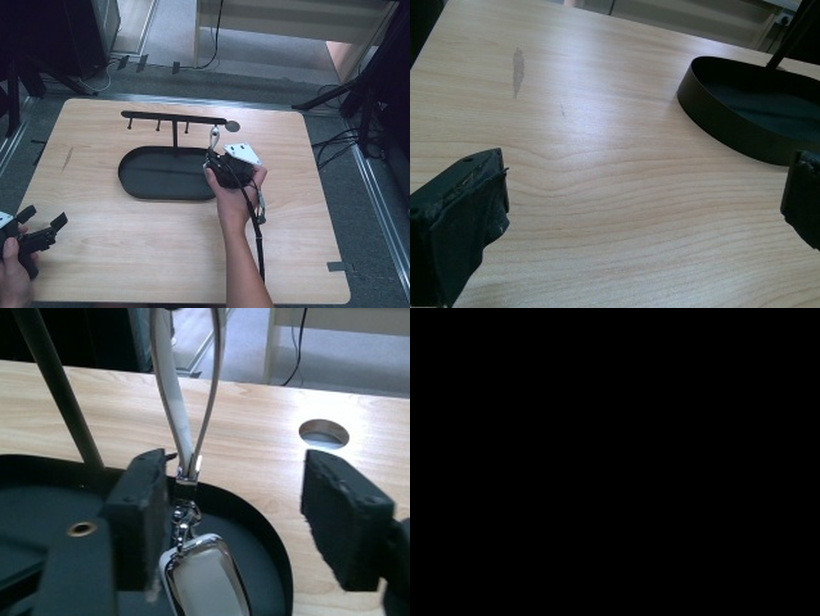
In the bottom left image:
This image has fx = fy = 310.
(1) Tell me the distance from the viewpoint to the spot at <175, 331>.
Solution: 220.0cm.
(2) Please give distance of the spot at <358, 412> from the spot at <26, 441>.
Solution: 36.1cm.
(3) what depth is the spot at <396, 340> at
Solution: 198.4cm.
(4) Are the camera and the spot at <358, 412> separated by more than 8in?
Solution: Yes.
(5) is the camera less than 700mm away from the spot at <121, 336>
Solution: No.
